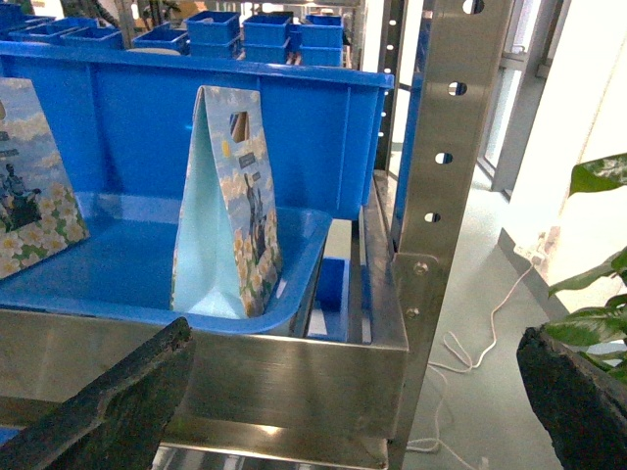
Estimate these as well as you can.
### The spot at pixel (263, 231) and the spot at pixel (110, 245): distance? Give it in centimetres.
About 19 centimeters.

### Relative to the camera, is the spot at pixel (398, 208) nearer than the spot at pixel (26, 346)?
Nope.

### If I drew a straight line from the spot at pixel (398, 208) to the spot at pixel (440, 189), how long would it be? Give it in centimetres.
About 5 centimeters.

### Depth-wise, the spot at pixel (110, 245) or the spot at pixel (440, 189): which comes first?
The spot at pixel (440, 189).

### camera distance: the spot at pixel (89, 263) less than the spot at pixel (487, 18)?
Nope.

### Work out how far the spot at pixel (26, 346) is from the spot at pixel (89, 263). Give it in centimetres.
About 13 centimeters.

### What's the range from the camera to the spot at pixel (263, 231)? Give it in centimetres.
About 31 centimeters.

